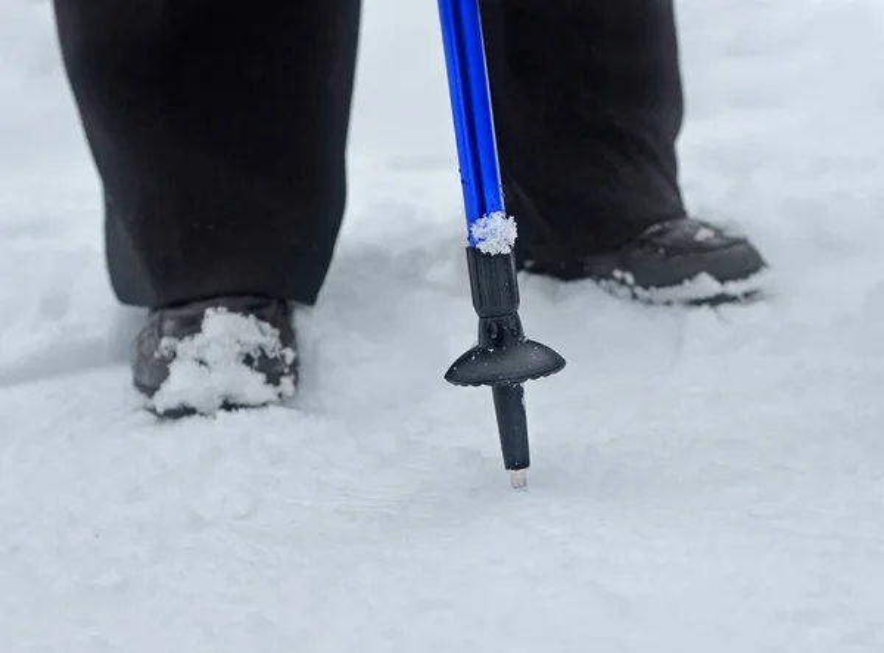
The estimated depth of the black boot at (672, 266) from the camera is 157 centimetres.
